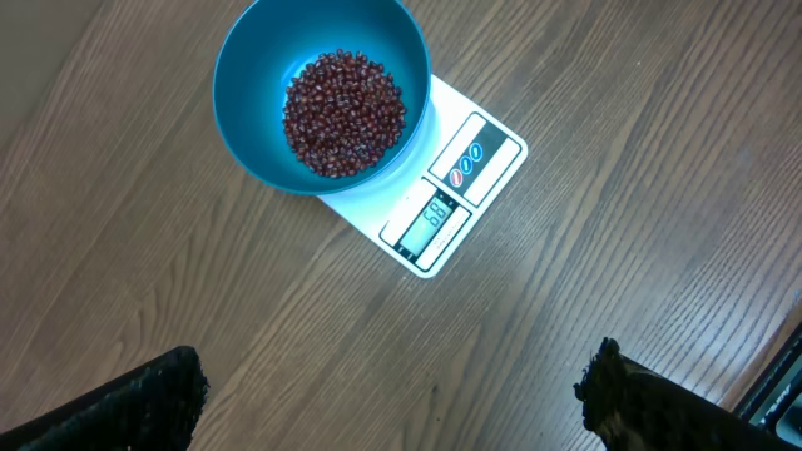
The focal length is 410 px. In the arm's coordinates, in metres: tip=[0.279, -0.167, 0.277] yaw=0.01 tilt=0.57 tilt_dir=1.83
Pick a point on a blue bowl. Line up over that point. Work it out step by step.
Blue bowl: pixel (291, 30)
Going straight down, the gripper lands at: (448, 291)
Error right in the picture ~ -0.128 m
Error up in the picture ~ 0.219 m
Picture right, in the arm's axes = (cos(yaw), sin(yaw)) = (cos(0.01), sin(0.01)) = (1.000, 0.010)
Picture up, in the arm's axes = (-sin(yaw), cos(yaw)) = (-0.010, 1.000)
Move = error right * picture right + error up * picture up = -0.128 * (1.000, 0.010) + 0.219 * (-0.010, 1.000) = (-0.130, 0.218) m
New position = tip + move = (0.279, -0.167) + (-0.130, 0.218) = (0.149, 0.051) m
Length of the move = sqrt((-0.130)**2 + 0.218**2) = 0.254 m
Already lined up (within 0.02 m)? 0.254 >= 0.02, so no
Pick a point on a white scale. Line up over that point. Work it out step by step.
White scale: pixel (416, 208)
Going straight down, the gripper lands at: (448, 291)
Error right in the picture ~ -0.027 m
Error up in the picture ~ 0.074 m
Picture right, in the arm's axes = (cos(yaw), sin(yaw)) = (cos(0.01), sin(0.01)) = (1.000, 0.010)
Picture up, in the arm's axes = (-sin(yaw), cos(yaw)) = (-0.010, 1.000)
Move = error right * picture right + error up * picture up = -0.027 * (1.000, 0.010) + 0.074 * (-0.010, 1.000) = (-0.028, 0.074) m
New position = tip + move = (0.279, -0.167) + (-0.028, 0.074) = (0.251, -0.093) m
Length of the move = sqrt((-0.028)**2 + 0.074**2) = 0.079 m
Already lined up (within 0.02 m)? 0.079 >= 0.02, so no
